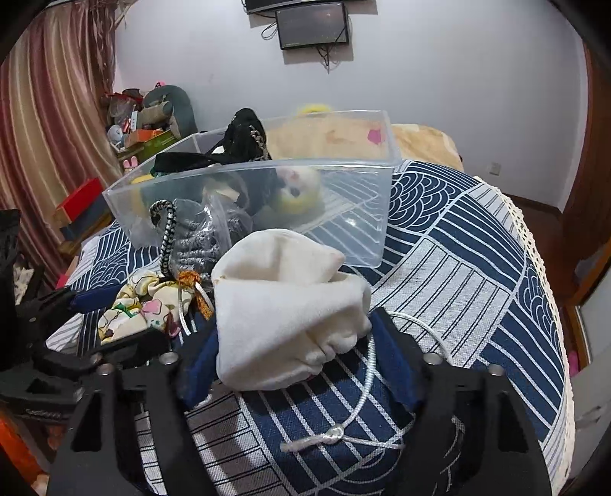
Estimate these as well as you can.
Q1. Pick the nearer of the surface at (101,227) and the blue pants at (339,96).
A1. I can't find the blue pants in this picture.

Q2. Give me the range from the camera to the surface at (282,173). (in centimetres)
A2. 11.2 centimeters

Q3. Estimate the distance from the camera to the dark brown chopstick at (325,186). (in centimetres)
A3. I don't see the dark brown chopstick anywhere in the frame.

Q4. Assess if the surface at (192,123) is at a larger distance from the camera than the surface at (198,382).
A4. yes

